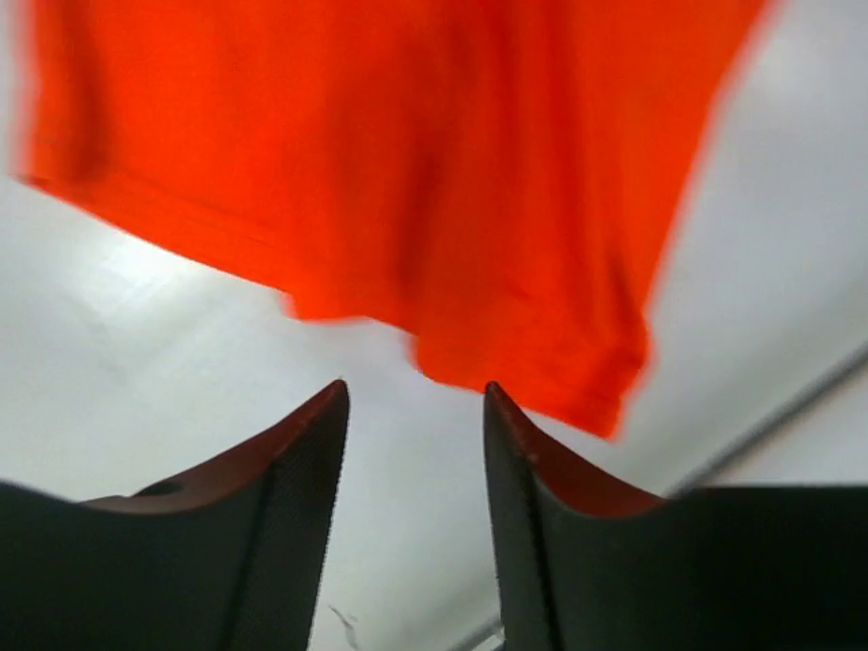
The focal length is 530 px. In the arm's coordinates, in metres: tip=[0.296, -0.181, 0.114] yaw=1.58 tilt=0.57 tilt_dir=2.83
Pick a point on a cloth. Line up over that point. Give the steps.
Cloth: pixel (459, 172)
Spot straight below the gripper: (378, 294)
Offset right in the image ≈ 0.034 m
Offset up in the image ≈ 0.053 m
Image right, in the arm's axes = (cos(yaw), sin(yaw)) = (cos(1.58), sin(1.58)) = (-0.009, 1.000)
Image up, in the arm's axes = (-sin(yaw), cos(yaw)) = (-1.000, -0.009)
Move = offset right × image right + offset up × image up = 0.034 × (-0.009, 1.000) + 0.053 × (-1.000, -0.009) = (-0.053, 0.034) m
New position = tip + move = (0.296, -0.181) + (-0.053, 0.034) = (0.243, -0.147) m
Length of the move = √((-0.053)² + 0.034²) = 0.063 m
Lined up already (within 0.02 m)? 0.063 ≥ 0.02, so no
